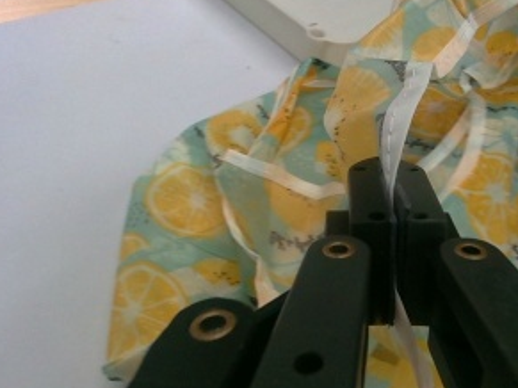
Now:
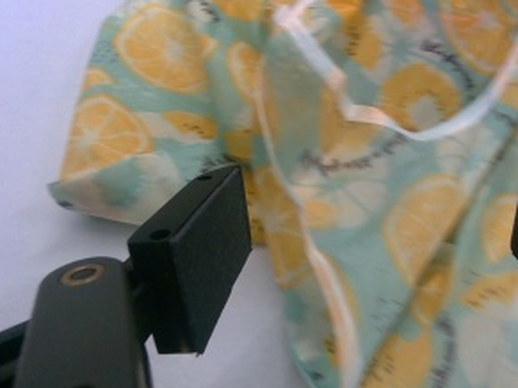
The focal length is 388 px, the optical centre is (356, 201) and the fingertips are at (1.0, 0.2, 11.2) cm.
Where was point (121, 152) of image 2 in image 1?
[164, 320]
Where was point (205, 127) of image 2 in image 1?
[231, 271]
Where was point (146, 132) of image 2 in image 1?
[183, 292]
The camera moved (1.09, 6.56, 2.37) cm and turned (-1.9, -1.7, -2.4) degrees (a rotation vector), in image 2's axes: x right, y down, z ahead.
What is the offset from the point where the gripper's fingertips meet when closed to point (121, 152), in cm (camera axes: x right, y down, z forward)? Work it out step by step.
Match in image 1: (164, 320)
Lens distortion: small
Corrected for the turn = (164, 320) rotated by (1.9, 1.7, 2.4) degrees = (175, 297)
Shift in y = 297 - 152 = 145 px
Pixels from centre = 297 - 201 = 96 px
Depth = (focal length * move down - pixels from centre * move ahead) / shift = (388 * 6.56 - 96 * 2.37) / 145 = (2545.28 - 227.52) / 145 = 2317.76 / 145 = 16.0 cm
Right of the camera = (x - centre x) * depth / focal length = (121 - 356) * 16.0 / 388 = -9.7 cm
Down from the camera = (y - centre y) * depth / focal length = (152 - 201) * 16.0 / 388 = -2.0 cm
From the fingertips = (right, down, depth) - fingertips = (-9.7, -2.0, 16.0) - (1.0, 0.2, 11.2) = (-10.7, -2.2, 4.8) cm
Between the fingers? no
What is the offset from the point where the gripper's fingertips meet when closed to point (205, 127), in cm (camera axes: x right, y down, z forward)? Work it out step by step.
Match in image 1: (231, 271)
Lens distortion: small
Corrected for the turn = (231, 271) rotated by (1.9, 1.7, 2.4) degrees = (242, 252)
Shift in y = 252 - 127 = 125 px
Pixels from centre = 252 - 201 = 51 px
Depth = (focal length * move down - pixels from centre * move ahead) / shift = (388 * 6.56 - 51 * 2.37) / 125 = (2545.28 - 120.87) / 125 = 2424.41 / 125 = 19.4 cm
Right of the camera = (x - centre x) * depth / focal length = (205 - 356) * 19.4 / 388 = -7.5 cm
Down from the camera = (y - centre y) * depth / focal length = (127 - 201) * 19.4 / 388 = -3.7 cm
From the fingertips = (right, down, depth) - fingertips = (-7.5, -3.7, 19.4) - (1.0, 0.2, 11.2) = (-8.5, -3.9, 8.2) cm
Between the fingers? no
